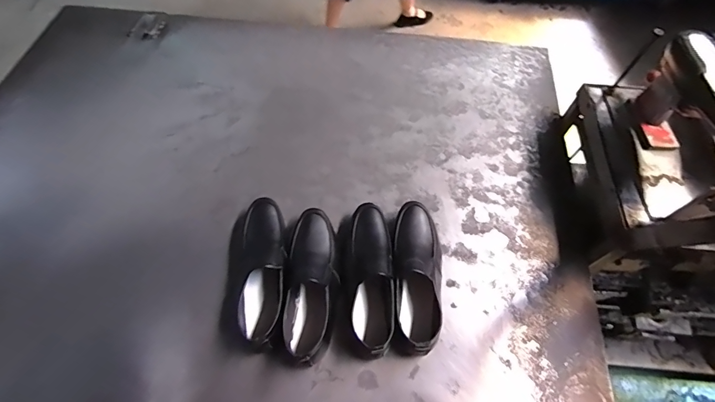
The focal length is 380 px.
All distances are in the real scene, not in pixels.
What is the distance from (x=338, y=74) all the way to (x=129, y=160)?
56.6 centimetres

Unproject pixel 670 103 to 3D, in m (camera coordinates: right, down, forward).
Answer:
(0.616, -0.191, 0.748)

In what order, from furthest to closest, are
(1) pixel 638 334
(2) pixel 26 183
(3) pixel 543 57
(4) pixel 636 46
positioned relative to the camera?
(4) pixel 636 46 → (1) pixel 638 334 → (3) pixel 543 57 → (2) pixel 26 183

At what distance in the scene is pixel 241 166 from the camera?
869 mm

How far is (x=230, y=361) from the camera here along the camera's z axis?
2.200 feet

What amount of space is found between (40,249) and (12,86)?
50.3cm

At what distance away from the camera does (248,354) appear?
2.210 ft

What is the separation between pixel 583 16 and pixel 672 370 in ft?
6.52

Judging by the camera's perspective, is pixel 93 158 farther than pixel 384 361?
Yes

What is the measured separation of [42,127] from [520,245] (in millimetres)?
1157

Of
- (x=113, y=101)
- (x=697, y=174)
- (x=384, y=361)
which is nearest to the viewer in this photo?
(x=384, y=361)

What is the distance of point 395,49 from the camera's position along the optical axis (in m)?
1.09

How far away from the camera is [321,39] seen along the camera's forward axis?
1.16 m

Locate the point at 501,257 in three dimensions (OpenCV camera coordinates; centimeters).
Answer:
(29.6, 11.6, 78.3)

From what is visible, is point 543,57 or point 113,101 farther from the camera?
point 543,57

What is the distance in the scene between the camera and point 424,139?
92.2 cm

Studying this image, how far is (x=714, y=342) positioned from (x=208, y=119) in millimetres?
1662

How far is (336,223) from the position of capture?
81.0 centimetres

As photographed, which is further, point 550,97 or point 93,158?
point 550,97

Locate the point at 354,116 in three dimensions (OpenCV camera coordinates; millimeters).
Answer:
(-9, -212, 955)

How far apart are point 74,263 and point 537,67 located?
125.0 centimetres

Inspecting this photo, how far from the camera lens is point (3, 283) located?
786 millimetres

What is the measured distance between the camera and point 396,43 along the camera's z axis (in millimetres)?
1112
